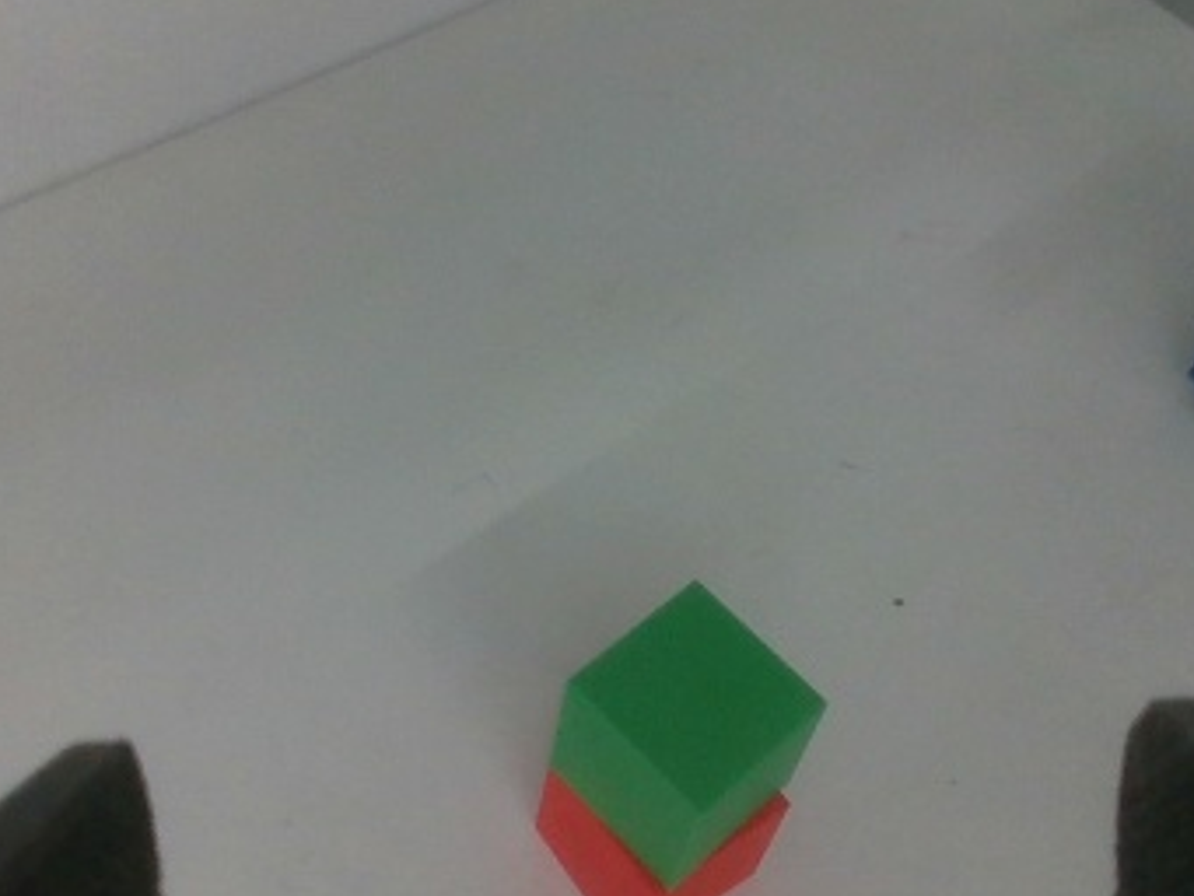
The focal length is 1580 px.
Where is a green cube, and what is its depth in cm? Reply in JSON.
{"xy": [684, 726], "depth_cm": 40.0}
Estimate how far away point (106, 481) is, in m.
0.562
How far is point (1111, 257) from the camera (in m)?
0.685
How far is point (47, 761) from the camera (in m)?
0.495
